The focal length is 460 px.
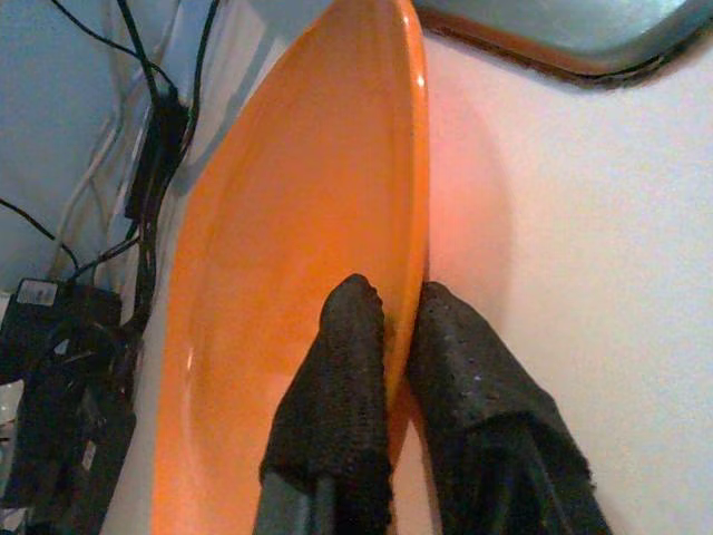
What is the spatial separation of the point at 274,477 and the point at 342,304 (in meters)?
0.035

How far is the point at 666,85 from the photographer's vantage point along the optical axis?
8.0cm

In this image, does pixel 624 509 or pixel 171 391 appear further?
pixel 171 391

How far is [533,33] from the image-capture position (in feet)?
0.327

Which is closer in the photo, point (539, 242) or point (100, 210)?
point (539, 242)

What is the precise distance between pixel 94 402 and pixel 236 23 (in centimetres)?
33.6

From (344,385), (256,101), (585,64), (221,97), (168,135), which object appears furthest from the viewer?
(168,135)

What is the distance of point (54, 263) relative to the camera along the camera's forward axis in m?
0.543

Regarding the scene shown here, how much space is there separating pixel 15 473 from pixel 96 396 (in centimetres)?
7.1

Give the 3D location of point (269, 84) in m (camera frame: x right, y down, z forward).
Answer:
(-0.044, -0.092, 0.220)

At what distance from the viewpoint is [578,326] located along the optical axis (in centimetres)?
8.3

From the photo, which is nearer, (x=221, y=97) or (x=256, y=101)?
(x=256, y=101)

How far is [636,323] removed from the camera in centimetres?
7.6

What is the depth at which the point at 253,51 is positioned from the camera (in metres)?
0.316

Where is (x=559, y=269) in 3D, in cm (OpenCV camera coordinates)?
(4.0, 0.0, 8.8)

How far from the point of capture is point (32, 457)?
33.5 centimetres

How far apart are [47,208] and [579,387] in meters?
0.588

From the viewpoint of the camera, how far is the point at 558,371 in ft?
0.274

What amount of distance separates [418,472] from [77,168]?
538 millimetres

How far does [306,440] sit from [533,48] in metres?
0.095

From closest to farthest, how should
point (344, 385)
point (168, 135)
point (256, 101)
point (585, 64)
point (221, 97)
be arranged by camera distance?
point (344, 385), point (585, 64), point (256, 101), point (221, 97), point (168, 135)

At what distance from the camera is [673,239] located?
74 millimetres

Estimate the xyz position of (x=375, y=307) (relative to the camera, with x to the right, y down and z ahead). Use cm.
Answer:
(0.4, 0.7, 9.0)
